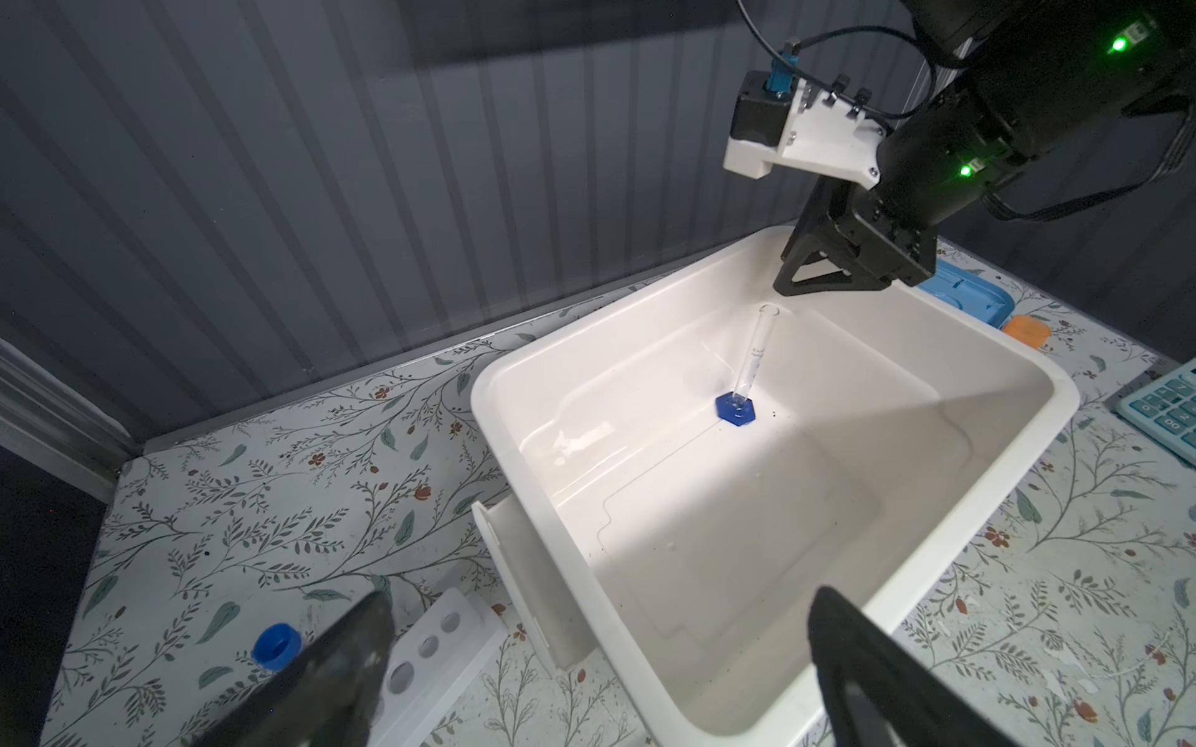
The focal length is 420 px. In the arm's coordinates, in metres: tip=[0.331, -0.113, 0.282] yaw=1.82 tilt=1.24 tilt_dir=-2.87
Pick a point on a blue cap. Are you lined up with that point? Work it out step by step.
Blue cap: at (276, 649)
Where the gripper would land if lowered straight down: below the image
Gap right in the image: about -0.147 m
Gap up in the image: about 0.020 m
Image right, in the arm's axes = (cos(yaw), sin(yaw)) = (cos(1.82), sin(1.82)) = (-0.247, 0.969)
Image up, in the arm's axes = (-sin(yaw), cos(yaw)) = (-0.969, -0.247)
Move = gap right * image right + gap up * image up = -0.147 * (-0.247, 0.969) + 0.020 * (-0.969, -0.247) = (0.017, -0.147) m
Goal = tip + move = (0.331, -0.113) + (0.017, -0.147) = (0.348, -0.260) m
Distance to move = sqrt(0.017^2 + (-0.147)^2) = 0.148 m
Lined up (within 0.02 m)? 0.148 >= 0.02, so no
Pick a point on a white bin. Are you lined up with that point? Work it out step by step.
White bin: at (695, 520)
Where the gripper would land if lowered straight down: below the image
Gap right in the image: about 0.078 m
Gap up in the image: about 0.149 m
Image right, in the arm's axes = (cos(yaw), sin(yaw)) = (cos(1.82), sin(1.82)) = (-0.247, 0.969)
Image up, in the arm's axes = (-sin(yaw), cos(yaw)) = (-0.969, -0.247)
Move = gap right * image right + gap up * image up = 0.078 * (-0.247, 0.969) + 0.149 * (-0.969, -0.247) = (-0.164, 0.039) m
Goal = tip + move = (0.331, -0.113) + (-0.164, 0.039) = (0.167, -0.074) m
Distance to move = sqrt((-0.164)^2 + 0.039^2) = 0.169 m
Lined up (within 0.02 m)? 0.169 >= 0.02, so no
